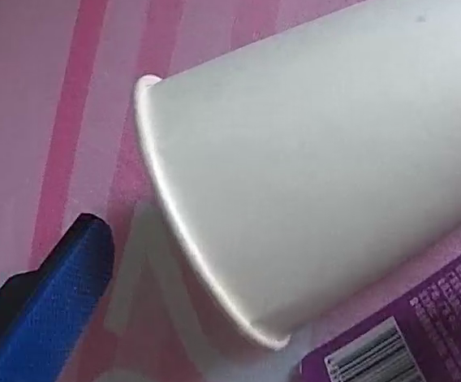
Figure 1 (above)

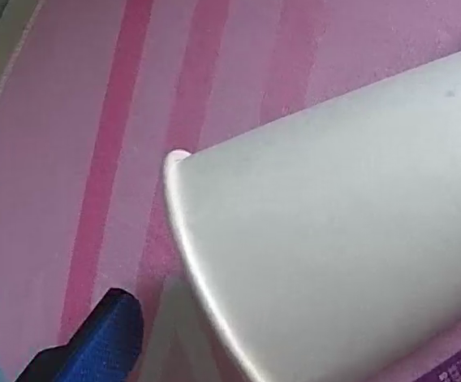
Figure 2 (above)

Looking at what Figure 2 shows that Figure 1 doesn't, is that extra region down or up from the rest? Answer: Up.
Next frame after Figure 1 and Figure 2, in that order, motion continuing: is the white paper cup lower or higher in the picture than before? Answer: Lower.
